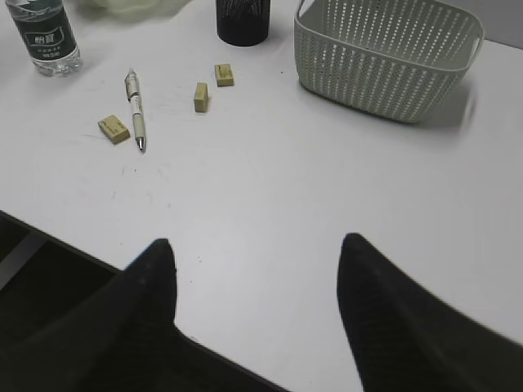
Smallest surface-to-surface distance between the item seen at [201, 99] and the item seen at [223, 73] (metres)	0.027 m
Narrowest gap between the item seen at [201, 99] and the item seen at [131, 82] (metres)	0.061 m
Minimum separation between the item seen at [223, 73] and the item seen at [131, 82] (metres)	0.096 m
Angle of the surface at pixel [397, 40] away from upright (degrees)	8°
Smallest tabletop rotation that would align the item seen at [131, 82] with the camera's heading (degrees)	19°
